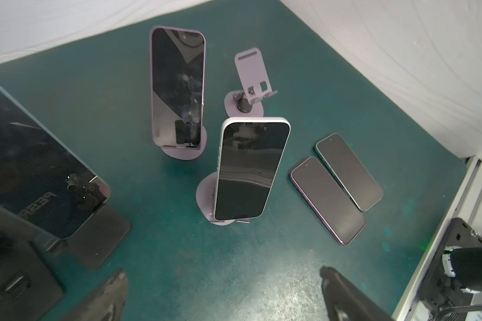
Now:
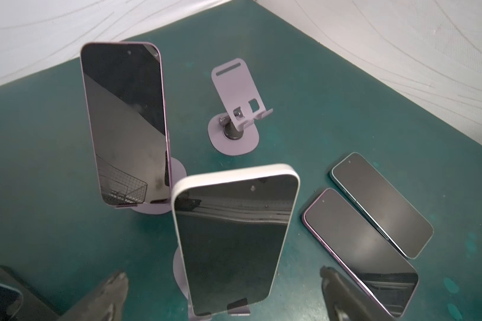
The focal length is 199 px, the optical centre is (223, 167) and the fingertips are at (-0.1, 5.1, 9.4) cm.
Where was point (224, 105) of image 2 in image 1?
[242, 83]
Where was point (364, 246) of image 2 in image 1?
[332, 199]
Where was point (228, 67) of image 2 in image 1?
[247, 54]
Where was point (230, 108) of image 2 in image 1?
[246, 86]
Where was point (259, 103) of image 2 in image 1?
[268, 85]
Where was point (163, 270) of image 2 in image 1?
[189, 197]
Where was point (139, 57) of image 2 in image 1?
[191, 41]
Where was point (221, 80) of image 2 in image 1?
[241, 63]
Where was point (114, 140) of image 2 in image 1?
[166, 99]
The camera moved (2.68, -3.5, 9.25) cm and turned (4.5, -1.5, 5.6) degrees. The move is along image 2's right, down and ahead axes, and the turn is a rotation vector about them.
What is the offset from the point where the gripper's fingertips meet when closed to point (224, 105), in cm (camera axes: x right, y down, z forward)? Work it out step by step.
Same point in image 1: (242, 83)
Lens distortion: small
Without the rotation = (242, 83) rotated by (-4.5, 1.5, -5.6) degrees = (239, 99)
Disparity in x = 239 - 224 = 15 px
Pixels from centre = 239 - 223 = 16 px
Depth = (focal length · move right - pixels from centre · move ahead) / disparity = (199 · 2.68 - 16 · 9.25) / 15 = (533.32 - 148) / 15 = 385.32 / 15 = 25.7 cm
Right of the camera ≈ 0.1 cm
Down from the camera ≈ -7.5 cm
Offset = (right, down, depth) - fingertips = (0.1, -7.5, 25.7) - (-0.1, 5.1, 9.4) = (0.2, -12.6, 16.3) cm
Between the fingers? no
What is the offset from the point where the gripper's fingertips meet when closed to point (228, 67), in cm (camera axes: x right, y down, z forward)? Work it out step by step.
Same point in image 1: (247, 54)
Lens distortion: small, but non-square pixels can throw off triangulation
Estimated depth ≈ 25.8 cm
Right of the camera ≈ 0.6 cm
Down from the camera ≈ -12.2 cm
Offset = (right, down, depth) - fingertips = (0.6, -12.2, 25.8) - (-0.1, 5.1, 9.4) = (0.7, -17.3, 16.4) cm
Between the fingers? no
